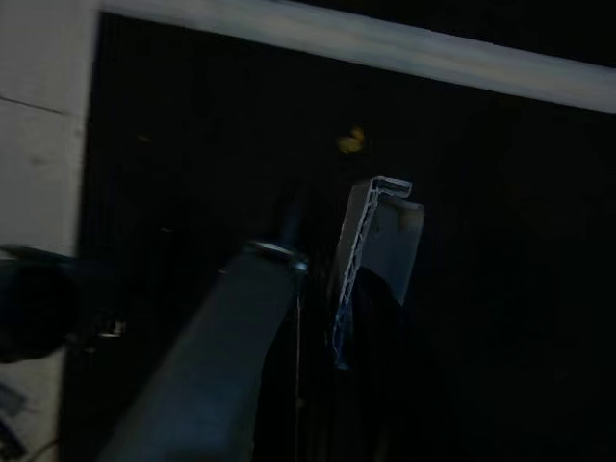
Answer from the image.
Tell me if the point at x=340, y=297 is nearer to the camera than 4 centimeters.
no
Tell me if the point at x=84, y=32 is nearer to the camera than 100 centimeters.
yes
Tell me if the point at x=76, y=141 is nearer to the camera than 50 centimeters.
no
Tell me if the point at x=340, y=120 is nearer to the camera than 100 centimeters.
yes
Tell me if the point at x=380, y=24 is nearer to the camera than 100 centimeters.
yes
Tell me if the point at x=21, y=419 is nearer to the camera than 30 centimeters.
no
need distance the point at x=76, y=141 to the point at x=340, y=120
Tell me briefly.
Roughly 45.1 centimeters.
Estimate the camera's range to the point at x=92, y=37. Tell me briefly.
Maybe 62.7 centimeters.
